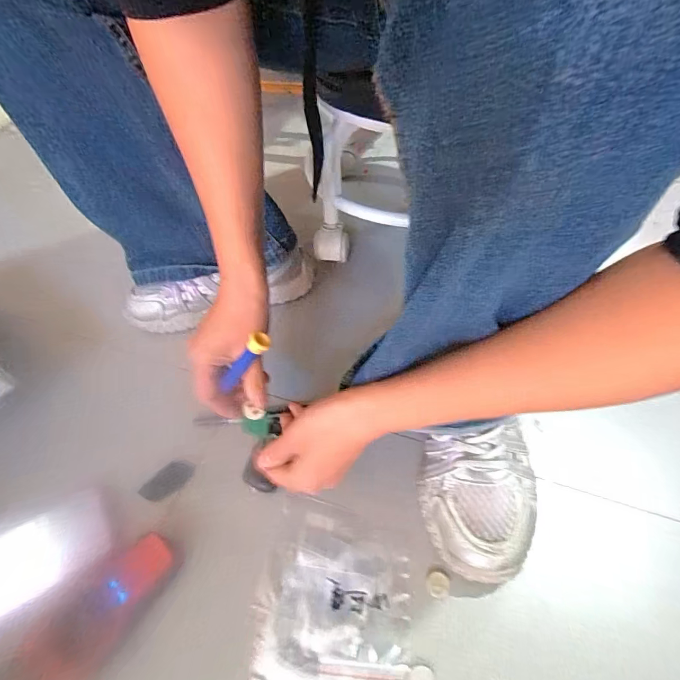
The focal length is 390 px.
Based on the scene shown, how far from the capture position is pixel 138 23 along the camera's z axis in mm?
267

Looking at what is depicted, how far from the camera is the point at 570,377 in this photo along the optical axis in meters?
0.193

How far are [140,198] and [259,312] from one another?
0.620ft

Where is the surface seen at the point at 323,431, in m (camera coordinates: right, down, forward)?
(-0.012, 0.066, 0.277)

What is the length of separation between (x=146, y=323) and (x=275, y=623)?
1.180ft

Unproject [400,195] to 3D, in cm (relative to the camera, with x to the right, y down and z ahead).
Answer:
(11.3, -26.9, 72.2)

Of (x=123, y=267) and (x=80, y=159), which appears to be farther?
(x=123, y=267)

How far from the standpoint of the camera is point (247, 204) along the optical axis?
0.310m

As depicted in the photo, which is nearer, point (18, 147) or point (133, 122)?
point (133, 122)

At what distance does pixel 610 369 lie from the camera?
0.182 meters

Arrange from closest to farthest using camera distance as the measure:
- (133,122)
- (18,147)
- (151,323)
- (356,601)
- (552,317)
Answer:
(552,317), (356,601), (133,122), (151,323), (18,147)

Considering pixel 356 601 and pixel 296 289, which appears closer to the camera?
pixel 356 601

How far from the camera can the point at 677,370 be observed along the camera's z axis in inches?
6.42

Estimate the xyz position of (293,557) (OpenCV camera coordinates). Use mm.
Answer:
(-41, 189, 337)

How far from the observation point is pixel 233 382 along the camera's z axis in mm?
334

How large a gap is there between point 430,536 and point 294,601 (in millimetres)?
126

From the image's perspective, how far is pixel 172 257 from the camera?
41.3 cm

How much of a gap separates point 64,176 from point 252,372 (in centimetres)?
26.3

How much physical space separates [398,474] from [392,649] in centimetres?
13.1

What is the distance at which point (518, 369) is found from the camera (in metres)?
0.211

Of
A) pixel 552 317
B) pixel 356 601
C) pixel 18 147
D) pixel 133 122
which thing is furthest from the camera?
pixel 18 147

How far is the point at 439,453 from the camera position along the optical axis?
0.336 metres

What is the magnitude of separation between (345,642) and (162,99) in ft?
1.424
